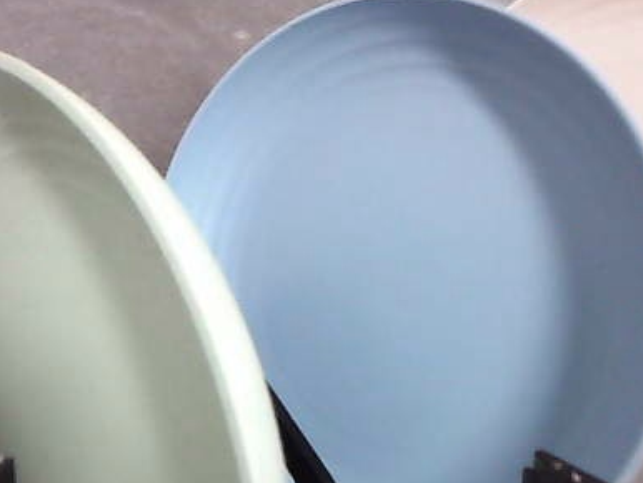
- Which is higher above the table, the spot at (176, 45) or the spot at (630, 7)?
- the spot at (630, 7)
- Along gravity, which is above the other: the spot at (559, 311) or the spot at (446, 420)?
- the spot at (559, 311)
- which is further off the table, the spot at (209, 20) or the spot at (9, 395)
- the spot at (9, 395)
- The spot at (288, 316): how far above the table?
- 67 millimeters
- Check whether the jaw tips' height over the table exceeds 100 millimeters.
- yes
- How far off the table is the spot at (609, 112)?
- 190 millimeters
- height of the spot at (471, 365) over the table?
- 108 millimeters
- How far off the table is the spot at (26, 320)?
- 130 millimeters
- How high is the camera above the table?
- 305 millimeters
